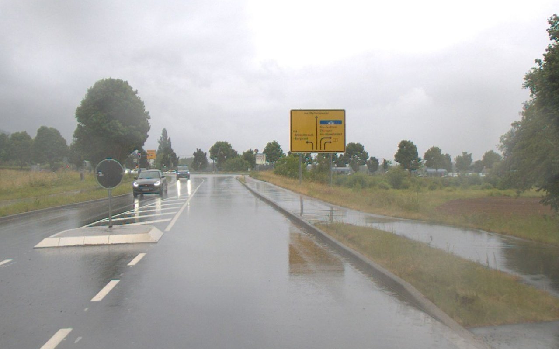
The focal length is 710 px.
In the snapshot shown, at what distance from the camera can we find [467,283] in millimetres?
9120

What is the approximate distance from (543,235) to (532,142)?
56.1ft

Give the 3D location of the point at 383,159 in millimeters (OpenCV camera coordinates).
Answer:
(6708, -951, 45788)

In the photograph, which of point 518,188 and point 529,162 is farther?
point 518,188

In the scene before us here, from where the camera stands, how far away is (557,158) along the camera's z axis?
23.9 metres

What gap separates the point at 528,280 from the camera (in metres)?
9.30

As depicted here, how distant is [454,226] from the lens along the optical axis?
18.5 metres

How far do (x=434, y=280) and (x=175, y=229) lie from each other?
10.3 metres

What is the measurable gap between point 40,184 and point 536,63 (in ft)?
112

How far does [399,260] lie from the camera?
1109cm

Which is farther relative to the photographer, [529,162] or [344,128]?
[344,128]

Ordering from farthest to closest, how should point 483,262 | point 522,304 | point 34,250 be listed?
point 34,250
point 483,262
point 522,304

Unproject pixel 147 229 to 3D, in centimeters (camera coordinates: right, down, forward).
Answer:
(-305, 121, 1615)

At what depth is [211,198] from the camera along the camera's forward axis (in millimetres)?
45858

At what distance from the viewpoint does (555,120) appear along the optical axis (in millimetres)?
24859

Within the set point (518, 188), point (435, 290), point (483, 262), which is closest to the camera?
point (435, 290)

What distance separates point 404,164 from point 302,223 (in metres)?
27.2

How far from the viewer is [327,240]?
15.0 meters

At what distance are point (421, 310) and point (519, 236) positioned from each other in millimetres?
8400

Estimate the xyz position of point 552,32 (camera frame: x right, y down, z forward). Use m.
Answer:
(9.17, -4.57, 24.08)

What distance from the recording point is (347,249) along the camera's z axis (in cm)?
1297

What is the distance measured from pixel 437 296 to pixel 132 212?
1910 centimetres

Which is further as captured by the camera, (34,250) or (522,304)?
(34,250)
